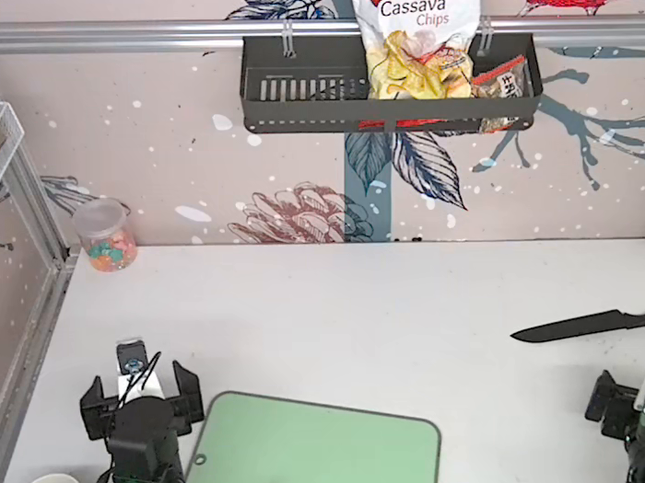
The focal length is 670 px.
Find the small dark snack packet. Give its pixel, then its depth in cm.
(509, 81), 86.9 cm
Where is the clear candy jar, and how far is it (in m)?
(109, 241), 1.183 m
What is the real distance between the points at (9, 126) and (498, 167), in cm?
77.2
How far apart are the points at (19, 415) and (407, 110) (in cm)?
73.6
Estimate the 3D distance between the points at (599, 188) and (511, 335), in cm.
34.0
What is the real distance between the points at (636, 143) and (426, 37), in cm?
49.3
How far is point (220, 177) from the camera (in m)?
1.174
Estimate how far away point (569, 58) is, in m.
1.025
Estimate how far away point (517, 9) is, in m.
0.965
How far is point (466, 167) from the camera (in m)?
1.174
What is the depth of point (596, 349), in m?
1.081
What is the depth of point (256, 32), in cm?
93.5
